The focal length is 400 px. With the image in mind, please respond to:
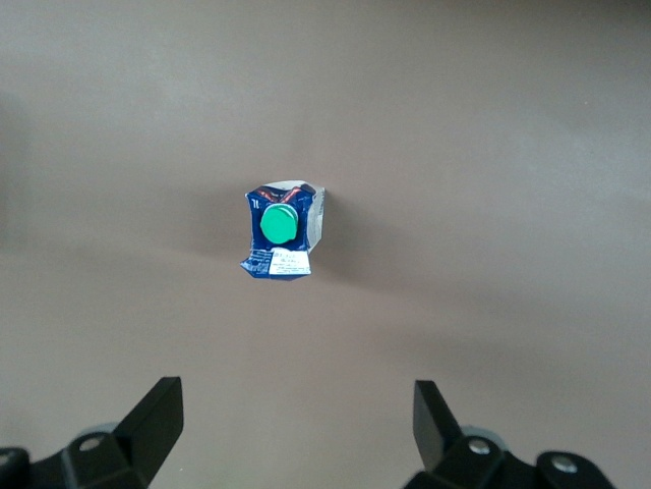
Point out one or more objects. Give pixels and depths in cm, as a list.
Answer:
- milk (282, 232): 34.0 cm

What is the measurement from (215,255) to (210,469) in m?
0.347

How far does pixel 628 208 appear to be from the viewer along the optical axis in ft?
1.664

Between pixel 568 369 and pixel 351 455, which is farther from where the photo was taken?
pixel 351 455

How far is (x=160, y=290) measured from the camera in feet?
1.838

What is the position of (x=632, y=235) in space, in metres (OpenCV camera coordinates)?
(0.401, -0.014, 0.514)

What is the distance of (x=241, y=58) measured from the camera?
0.494 metres

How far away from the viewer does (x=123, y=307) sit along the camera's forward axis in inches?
22.34

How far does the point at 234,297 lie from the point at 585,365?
507 mm

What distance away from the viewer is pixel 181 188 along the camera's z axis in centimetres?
53.0

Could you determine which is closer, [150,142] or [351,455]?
[150,142]

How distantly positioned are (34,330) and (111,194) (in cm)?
24.7

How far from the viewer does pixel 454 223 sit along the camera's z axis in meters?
0.523

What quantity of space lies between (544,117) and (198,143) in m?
0.444

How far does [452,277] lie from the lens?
21.16 inches

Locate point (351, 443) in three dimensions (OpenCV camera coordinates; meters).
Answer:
(0.036, 0.300, 0.596)

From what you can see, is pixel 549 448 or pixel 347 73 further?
pixel 549 448

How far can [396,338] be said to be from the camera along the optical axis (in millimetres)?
559
